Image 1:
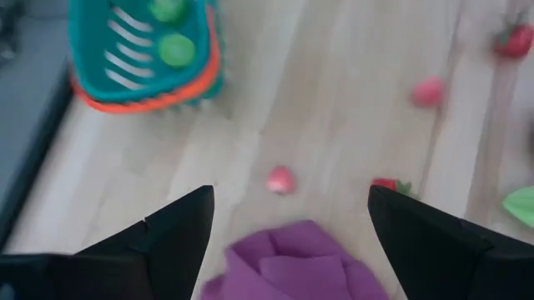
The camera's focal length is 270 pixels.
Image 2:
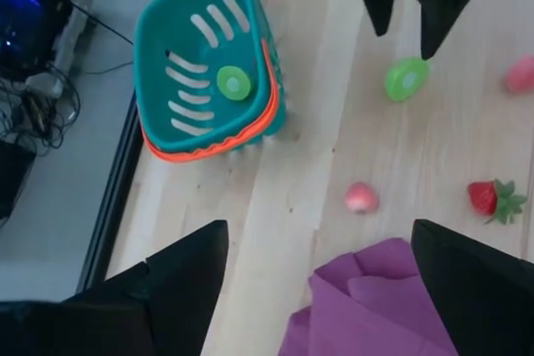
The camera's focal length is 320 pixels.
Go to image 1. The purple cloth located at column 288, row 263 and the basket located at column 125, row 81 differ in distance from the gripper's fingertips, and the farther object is the basket.
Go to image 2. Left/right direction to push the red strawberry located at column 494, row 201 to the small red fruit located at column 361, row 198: left.
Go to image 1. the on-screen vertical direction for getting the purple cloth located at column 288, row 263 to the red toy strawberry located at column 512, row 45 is up
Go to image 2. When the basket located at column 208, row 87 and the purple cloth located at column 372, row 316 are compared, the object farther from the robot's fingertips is the basket.
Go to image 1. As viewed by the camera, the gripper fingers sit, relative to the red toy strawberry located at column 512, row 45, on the left.
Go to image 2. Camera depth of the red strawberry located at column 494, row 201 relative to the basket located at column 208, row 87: closer.
